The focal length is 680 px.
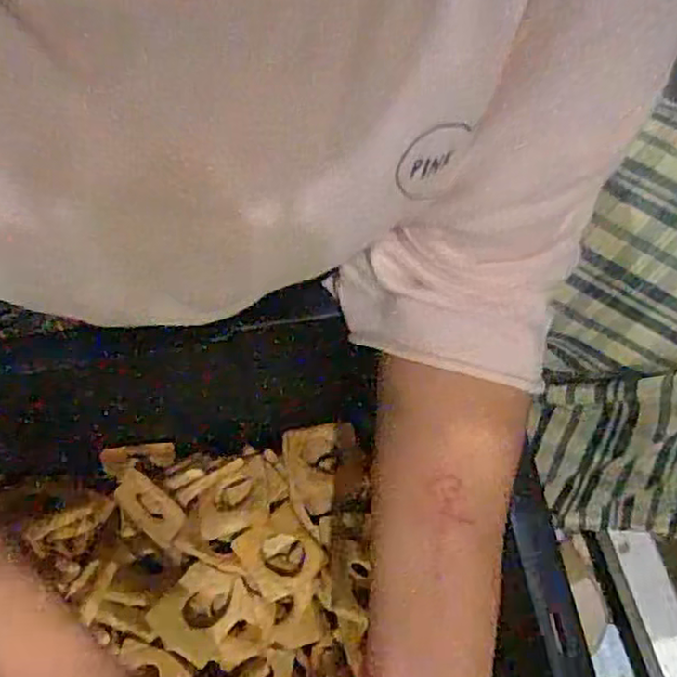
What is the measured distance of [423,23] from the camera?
0.607 ft

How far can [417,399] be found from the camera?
32.6cm

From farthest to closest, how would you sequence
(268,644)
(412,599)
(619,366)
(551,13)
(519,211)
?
1. (268,644)
2. (619,366)
3. (412,599)
4. (519,211)
5. (551,13)

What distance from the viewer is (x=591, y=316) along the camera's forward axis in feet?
1.197

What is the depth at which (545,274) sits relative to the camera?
0.316m

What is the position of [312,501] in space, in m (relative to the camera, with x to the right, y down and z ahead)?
(-0.021, 0.129, 0.539)

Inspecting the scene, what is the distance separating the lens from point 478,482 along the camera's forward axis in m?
0.310

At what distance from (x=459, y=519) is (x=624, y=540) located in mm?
426

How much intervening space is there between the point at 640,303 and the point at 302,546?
0.312 m

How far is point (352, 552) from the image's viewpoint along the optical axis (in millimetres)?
522

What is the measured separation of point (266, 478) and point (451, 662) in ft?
0.866

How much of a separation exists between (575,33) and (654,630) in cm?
59.5

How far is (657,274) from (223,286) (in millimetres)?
222

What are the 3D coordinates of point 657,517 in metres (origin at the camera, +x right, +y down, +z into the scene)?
(0.241, 0.136, 0.531)

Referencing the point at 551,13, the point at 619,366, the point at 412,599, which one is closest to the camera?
the point at 551,13

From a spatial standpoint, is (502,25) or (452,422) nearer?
(502,25)

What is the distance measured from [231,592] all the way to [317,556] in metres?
0.070

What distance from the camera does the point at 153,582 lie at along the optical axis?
49.9cm

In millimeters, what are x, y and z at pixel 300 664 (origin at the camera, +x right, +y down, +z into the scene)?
(-29, 243, 512)

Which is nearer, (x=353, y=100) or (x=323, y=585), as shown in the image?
(x=353, y=100)

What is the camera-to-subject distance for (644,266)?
347mm

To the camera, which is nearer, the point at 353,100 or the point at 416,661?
the point at 353,100

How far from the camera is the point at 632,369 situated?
1.215ft
